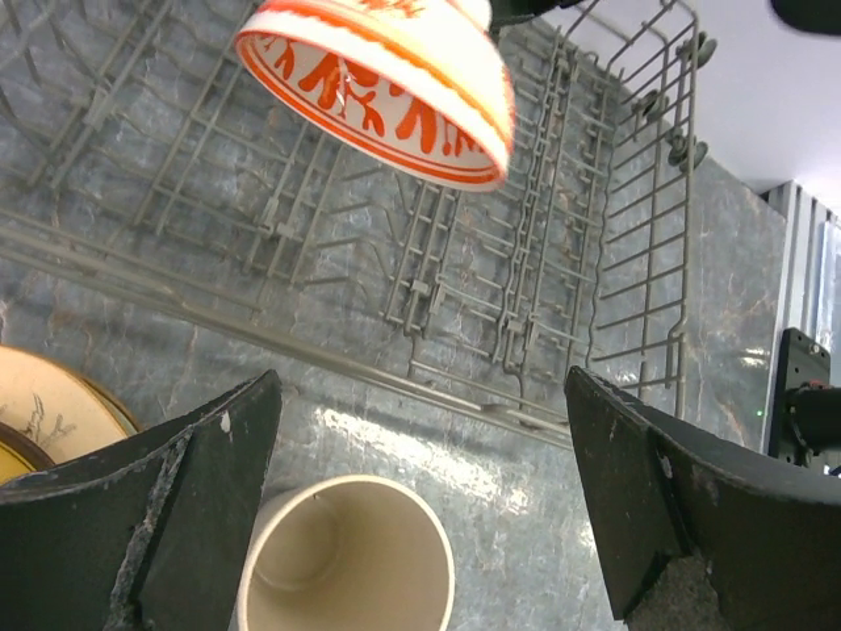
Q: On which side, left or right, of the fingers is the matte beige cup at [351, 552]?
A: With respect to the fingers, the matte beige cup at [351, 552] is located on the left.
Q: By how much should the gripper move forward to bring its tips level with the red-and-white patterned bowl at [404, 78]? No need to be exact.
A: The gripper's remaining advance to be level with the red-and-white patterned bowl at [404, 78] is 0.08 m.
